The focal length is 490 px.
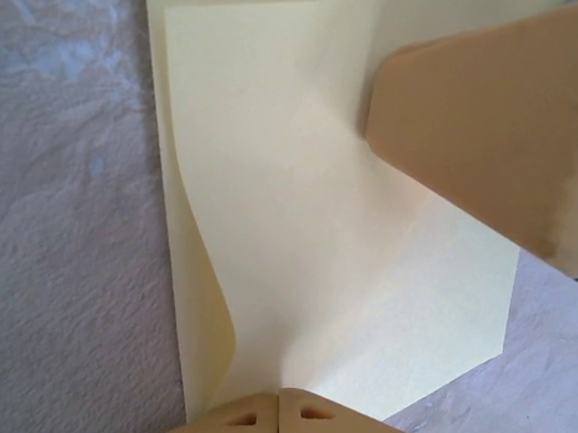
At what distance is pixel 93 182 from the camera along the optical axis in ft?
0.206

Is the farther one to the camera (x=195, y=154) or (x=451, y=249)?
(x=451, y=249)

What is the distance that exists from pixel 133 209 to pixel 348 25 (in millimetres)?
45

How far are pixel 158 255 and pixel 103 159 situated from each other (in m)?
0.016

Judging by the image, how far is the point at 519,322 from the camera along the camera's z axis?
0.484 feet

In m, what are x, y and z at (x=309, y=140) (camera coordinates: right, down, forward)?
(0.003, -0.012, 0.081)

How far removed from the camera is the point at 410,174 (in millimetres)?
79

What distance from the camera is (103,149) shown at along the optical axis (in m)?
0.062

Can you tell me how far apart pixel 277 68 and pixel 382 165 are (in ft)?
0.097

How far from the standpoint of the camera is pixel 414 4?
0.283 ft

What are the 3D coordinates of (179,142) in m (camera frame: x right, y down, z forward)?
(-0.015, -0.010, 0.068)

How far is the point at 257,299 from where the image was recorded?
8.4 centimetres

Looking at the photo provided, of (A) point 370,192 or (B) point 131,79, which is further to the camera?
(A) point 370,192

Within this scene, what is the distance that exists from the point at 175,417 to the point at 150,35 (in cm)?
6.1

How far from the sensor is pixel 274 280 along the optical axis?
8.5cm

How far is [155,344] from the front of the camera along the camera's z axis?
7.5cm
